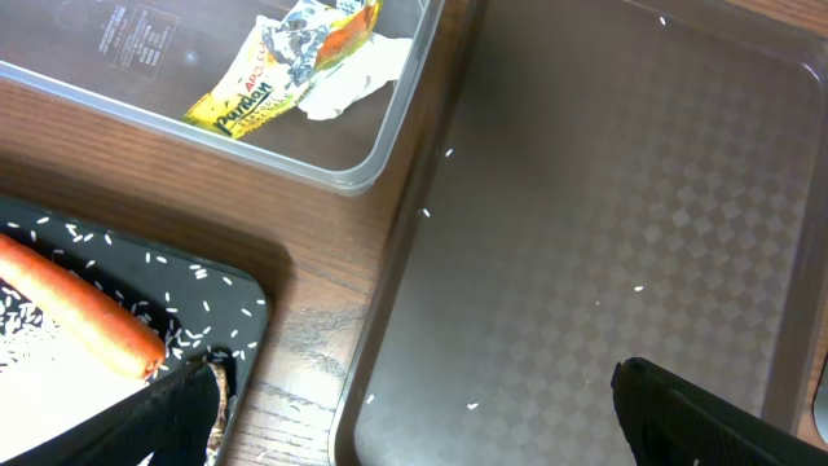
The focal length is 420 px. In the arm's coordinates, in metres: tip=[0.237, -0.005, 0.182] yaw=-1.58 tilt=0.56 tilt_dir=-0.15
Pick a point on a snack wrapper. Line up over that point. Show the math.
Snack wrapper: at (298, 45)
Going straight down, the gripper lands at: (390, 311)
Gap right in the image ≈ -0.060 m
Gap up in the image ≈ 0.163 m
Image right, in the arm's axes = (cos(yaw), sin(yaw)) = (cos(-1.58), sin(-1.58)) = (-0.009, -1.000)
Image up, in the arm's axes = (-sin(yaw), cos(yaw)) = (1.000, -0.009)
Move = gap right × image right + gap up × image up = -0.060 × (-0.009, -1.000) + 0.163 × (1.000, -0.009) = (0.164, 0.059) m
New position = tip + move = (0.237, -0.005) + (0.164, 0.059) = (0.401, 0.054) m
Distance to move = √(0.164² + 0.059²) = 0.174 m
Already lined up (within 0.02 m)? 0.174 ≥ 0.02, so no
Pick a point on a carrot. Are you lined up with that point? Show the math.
Carrot: at (110, 332)
Going straight down, the gripper lands at: (390, 311)
Gap right in the image ≈ -0.164 m
Gap up in the image ≈ -0.010 m
Image right, in the arm's axes = (cos(yaw), sin(yaw)) = (cos(-1.58), sin(-1.58)) = (-0.009, -1.000)
Image up, in the arm's axes = (-sin(yaw), cos(yaw)) = (1.000, -0.009)
Move = gap right × image right + gap up × image up = -0.164 × (-0.009, -1.000) + (-0.010) × (1.000, -0.009) = (-0.009, 0.164) m
New position = tip + move = (0.237, -0.005) + (-0.009, 0.164) = (0.228, 0.159) m
Distance to move = √((-0.009)² + 0.164²) = 0.164 m
Lined up (within 0.02 m)? 0.164 ≥ 0.02, so no
